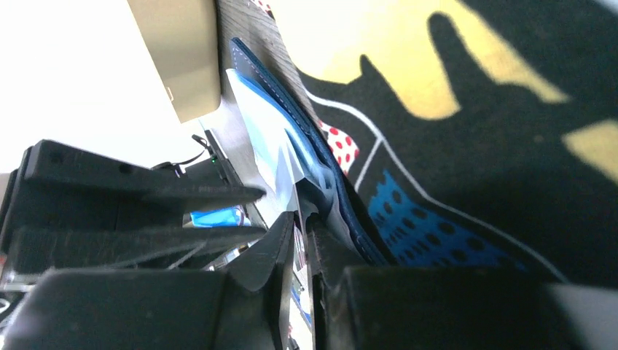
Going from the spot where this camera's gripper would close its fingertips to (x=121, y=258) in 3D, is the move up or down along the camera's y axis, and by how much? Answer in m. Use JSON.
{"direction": "down", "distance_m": 0.023}

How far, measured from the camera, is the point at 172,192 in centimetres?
18.4

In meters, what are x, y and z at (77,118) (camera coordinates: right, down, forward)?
(-0.493, -0.131, 0.676)

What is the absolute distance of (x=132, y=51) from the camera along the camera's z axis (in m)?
0.649

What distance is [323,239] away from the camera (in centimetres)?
10.4

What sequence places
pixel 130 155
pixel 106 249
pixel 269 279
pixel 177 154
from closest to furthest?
pixel 269 279
pixel 106 249
pixel 130 155
pixel 177 154

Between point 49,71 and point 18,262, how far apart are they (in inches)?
25.32

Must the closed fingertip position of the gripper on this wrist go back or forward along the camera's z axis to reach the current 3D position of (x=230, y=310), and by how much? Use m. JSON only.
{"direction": "back", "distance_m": 0.106}

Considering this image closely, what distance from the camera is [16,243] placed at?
141 millimetres

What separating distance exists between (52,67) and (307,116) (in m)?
0.712

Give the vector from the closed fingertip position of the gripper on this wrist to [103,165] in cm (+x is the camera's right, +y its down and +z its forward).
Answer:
(-10.9, -2.5, 2.5)

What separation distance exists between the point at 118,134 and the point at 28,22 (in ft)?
0.846

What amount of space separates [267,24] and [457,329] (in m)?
0.121

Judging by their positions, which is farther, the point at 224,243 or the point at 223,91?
the point at 223,91

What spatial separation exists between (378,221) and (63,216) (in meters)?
0.168

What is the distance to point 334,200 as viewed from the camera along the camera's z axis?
0.394 ft

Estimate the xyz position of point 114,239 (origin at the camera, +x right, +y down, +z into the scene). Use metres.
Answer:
(-0.099, 0.031, 0.163)

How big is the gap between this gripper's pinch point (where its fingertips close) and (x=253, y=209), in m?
0.281

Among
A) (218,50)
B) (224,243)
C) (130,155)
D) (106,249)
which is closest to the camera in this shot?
(106,249)

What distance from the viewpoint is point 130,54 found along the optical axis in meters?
0.651

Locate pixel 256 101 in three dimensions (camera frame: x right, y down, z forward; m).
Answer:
(-0.021, -0.034, 0.137)

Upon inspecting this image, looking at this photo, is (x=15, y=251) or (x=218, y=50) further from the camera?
(x=218, y=50)

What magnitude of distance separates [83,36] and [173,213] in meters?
0.589

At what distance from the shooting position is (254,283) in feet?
0.212

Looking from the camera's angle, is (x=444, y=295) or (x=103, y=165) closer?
(x=444, y=295)

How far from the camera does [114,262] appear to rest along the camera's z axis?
160 millimetres

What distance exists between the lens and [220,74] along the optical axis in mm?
255
